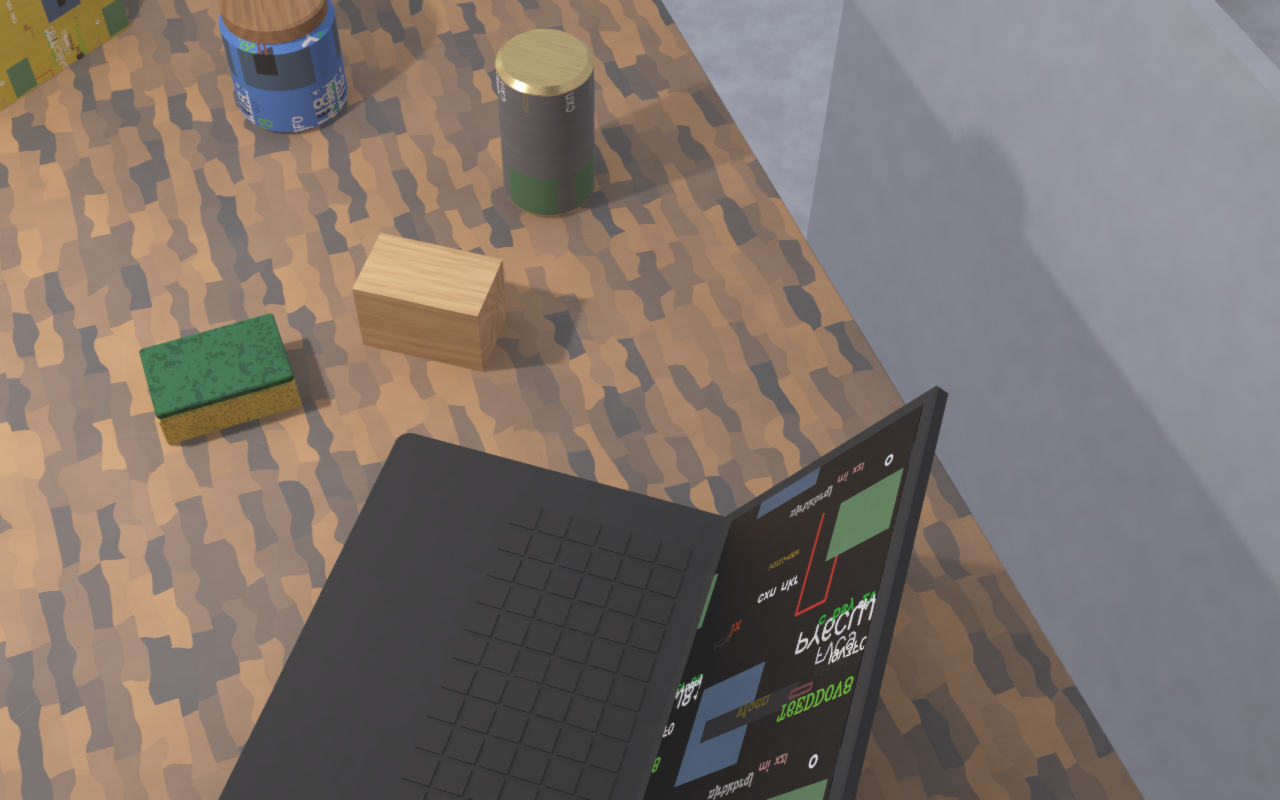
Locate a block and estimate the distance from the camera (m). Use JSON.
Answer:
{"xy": [431, 301], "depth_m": 0.973}

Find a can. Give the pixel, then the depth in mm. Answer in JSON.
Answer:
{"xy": [546, 121], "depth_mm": 1020}

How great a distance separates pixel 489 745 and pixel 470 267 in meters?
0.316

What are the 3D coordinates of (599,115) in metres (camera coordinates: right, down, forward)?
(-0.031, -0.217, 1.162)

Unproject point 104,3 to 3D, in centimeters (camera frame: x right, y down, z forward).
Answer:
(-41.4, -30.7, 117.9)

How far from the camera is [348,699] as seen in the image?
85.5 centimetres

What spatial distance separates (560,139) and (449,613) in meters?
0.340

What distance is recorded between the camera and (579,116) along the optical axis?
1.029 meters

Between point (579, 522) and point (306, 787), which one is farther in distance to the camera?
point (579, 522)

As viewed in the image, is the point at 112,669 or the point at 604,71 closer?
the point at 112,669

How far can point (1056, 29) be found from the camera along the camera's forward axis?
1258mm

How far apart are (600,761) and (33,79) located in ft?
2.308

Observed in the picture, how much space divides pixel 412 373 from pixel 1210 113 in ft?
1.970

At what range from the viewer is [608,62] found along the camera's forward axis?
1199 mm

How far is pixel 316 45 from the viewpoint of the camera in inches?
42.88

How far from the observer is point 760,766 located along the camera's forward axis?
2.367ft

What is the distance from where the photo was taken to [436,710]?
851 mm

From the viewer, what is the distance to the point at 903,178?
1.609 metres

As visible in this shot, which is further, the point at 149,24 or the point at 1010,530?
the point at 1010,530
